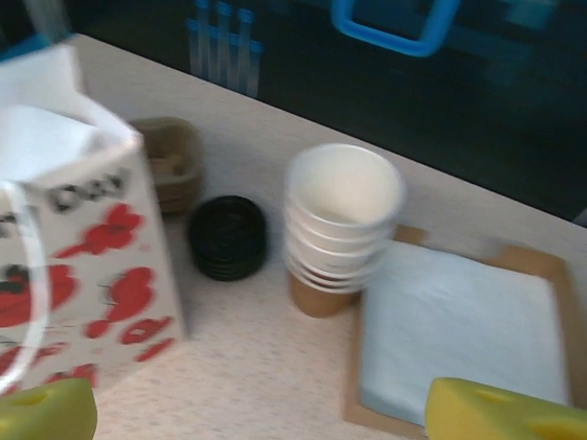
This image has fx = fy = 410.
Q: Looking at this frame, should the TCP go left to align with the brown tray located at [461, 337]? (yes/no)
A: No
Q: What is the forward (approach-axis) distance from the jaw tips to the brown tray located at [461, 337]?
A: Around 0.259 meters
